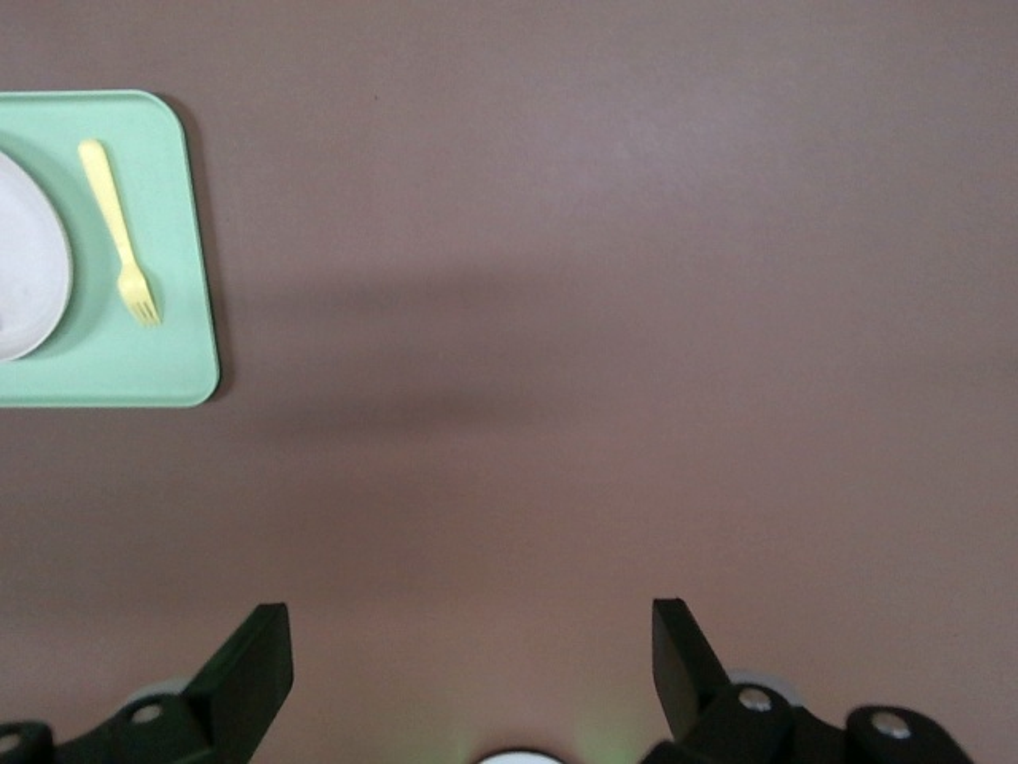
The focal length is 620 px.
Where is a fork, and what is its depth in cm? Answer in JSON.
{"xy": [120, 231], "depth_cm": 52.0}
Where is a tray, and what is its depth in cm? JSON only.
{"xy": [167, 343], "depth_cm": 55.0}
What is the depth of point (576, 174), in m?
0.492
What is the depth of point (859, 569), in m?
0.581
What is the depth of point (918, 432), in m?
0.538
